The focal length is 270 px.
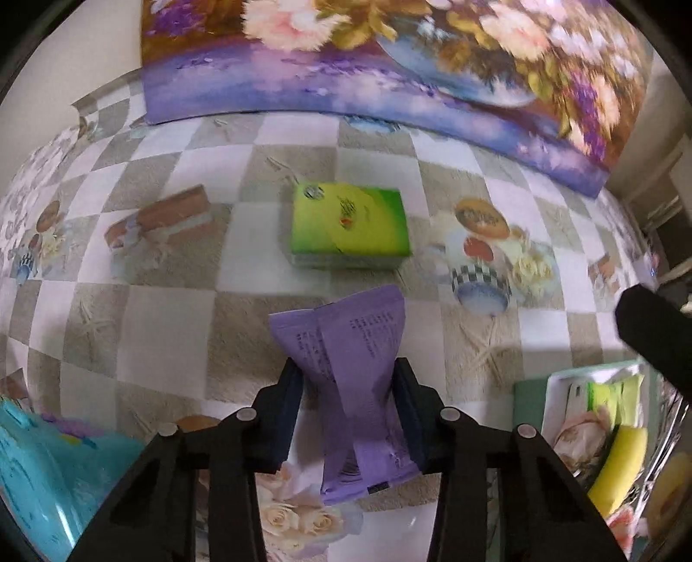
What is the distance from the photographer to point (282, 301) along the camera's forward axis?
5.67 inches

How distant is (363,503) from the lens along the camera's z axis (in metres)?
0.113

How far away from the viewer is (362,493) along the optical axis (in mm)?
95

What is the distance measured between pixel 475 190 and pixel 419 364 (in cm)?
15.5

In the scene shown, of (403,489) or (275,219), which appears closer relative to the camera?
(403,489)

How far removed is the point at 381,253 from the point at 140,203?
0.611 ft

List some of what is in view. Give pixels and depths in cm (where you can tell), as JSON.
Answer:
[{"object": "green tissue pack", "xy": [350, 227], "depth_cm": 13.7}, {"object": "yellow sponge", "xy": [621, 467]}, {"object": "purple soft pack", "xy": [346, 372], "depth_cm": 10.4}, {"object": "checkered tablecloth", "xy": [173, 329], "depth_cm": 13.0}]

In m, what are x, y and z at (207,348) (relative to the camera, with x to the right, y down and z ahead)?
(-0.075, 0.028, 0.130)

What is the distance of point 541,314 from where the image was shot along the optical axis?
0.166 m

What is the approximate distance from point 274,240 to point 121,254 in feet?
0.388

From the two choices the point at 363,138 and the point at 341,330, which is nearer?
the point at 341,330

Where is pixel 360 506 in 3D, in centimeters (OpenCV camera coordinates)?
(0.8, 11.5, 11.2)

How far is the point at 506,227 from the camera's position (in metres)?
0.187

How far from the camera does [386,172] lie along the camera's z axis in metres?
0.185

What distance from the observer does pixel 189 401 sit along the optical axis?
0.119m

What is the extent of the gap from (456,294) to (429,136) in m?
0.162

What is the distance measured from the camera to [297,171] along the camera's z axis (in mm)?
175

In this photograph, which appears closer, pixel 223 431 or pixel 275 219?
pixel 223 431
